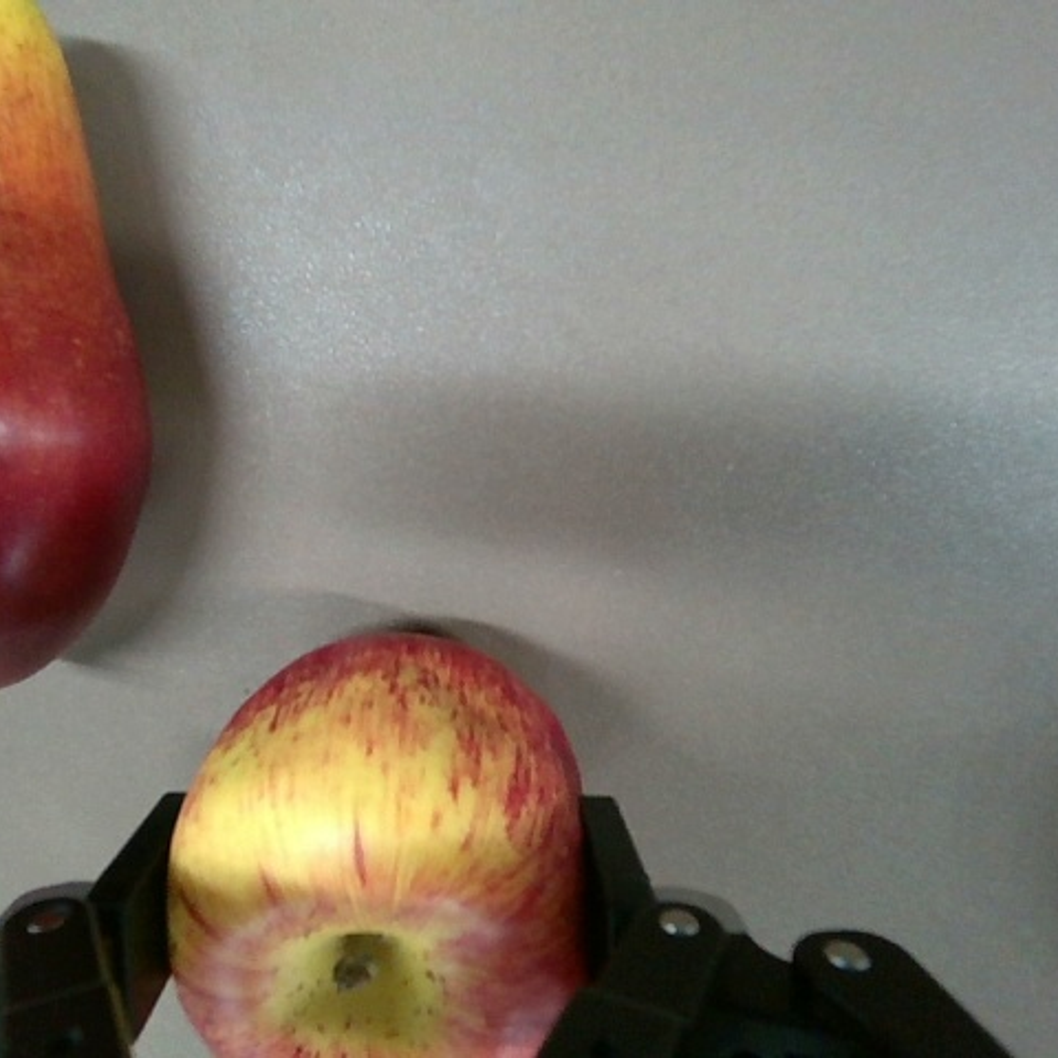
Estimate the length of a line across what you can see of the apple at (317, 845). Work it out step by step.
True size: about 6.2 cm
Endpoints: (173, 845), (580, 845)
Apparent size = 580 - 173 = 407 px
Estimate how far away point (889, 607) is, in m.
0.164
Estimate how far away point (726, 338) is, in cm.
15.9
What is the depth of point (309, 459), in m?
0.172
